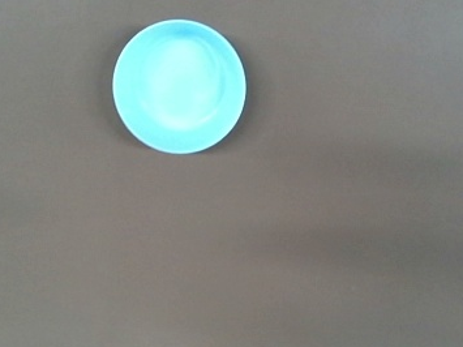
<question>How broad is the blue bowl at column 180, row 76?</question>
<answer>I'd say 0.126 m.</answer>
